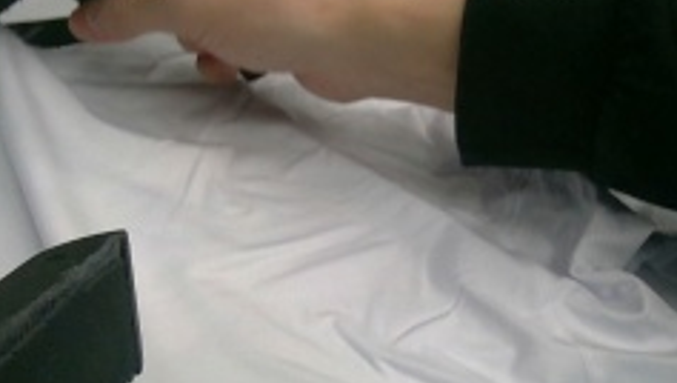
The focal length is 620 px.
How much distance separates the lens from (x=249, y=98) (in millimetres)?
321

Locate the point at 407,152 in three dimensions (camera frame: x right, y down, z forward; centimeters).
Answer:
(3.5, -1.9, 30.8)

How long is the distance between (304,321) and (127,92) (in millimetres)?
157

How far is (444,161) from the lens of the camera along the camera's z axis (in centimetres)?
30.8

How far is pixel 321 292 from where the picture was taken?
0.220m

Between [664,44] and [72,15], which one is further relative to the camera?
[72,15]

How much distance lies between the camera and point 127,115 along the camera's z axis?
0.943 feet

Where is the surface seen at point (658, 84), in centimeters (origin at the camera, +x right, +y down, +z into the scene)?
(10.9, -3.7, 20.4)

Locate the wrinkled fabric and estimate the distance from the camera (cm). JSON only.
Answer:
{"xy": [352, 341], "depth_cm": 20.4}

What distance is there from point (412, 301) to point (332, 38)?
0.106 metres

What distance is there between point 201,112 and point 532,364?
188 mm

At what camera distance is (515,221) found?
0.892ft

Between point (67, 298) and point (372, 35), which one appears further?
point (372, 35)

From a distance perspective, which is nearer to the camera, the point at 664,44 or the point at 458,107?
the point at 664,44

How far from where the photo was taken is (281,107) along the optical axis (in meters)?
0.320

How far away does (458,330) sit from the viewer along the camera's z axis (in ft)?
0.710

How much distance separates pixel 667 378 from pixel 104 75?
279 millimetres

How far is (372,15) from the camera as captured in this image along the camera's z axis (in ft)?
0.789
